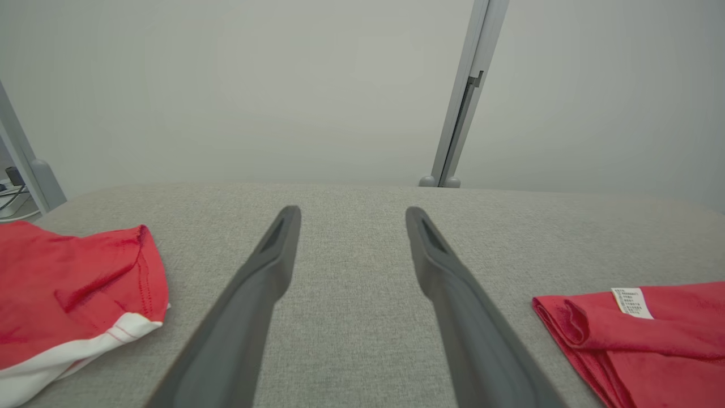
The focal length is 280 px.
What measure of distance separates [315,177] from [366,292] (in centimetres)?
51.4

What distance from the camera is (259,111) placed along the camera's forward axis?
0.618 metres

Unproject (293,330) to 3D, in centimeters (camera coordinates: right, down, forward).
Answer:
(-5.0, 9.7, 20.0)

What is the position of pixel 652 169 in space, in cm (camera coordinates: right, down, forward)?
(84.1, -7.9, 76.5)

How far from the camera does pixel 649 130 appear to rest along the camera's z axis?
2.292ft

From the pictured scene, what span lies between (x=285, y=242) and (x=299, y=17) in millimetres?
581

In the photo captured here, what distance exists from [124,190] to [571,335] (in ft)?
1.727

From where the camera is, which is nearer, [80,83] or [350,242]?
[350,242]

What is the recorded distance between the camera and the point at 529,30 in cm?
56.5

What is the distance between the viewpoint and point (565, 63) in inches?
23.72

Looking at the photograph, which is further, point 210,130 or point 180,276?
point 210,130

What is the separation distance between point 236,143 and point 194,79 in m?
0.155

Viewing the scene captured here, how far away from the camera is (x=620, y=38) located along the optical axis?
0.579m

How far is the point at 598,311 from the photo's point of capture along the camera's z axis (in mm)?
197

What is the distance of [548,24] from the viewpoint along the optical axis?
0.560 meters

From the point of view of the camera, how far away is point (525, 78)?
0.616 meters

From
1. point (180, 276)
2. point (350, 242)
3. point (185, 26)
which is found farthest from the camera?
point (185, 26)

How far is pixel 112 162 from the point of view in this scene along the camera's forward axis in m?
0.654

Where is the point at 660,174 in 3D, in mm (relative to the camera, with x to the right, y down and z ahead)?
(879, -67, 775)

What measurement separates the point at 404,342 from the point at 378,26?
56.4 centimetres

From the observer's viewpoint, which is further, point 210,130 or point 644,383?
point 210,130

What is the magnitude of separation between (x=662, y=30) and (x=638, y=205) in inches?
17.96

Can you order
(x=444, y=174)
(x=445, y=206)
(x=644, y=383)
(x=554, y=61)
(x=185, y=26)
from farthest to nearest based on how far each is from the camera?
1. (x=444, y=174)
2. (x=554, y=61)
3. (x=185, y=26)
4. (x=445, y=206)
5. (x=644, y=383)
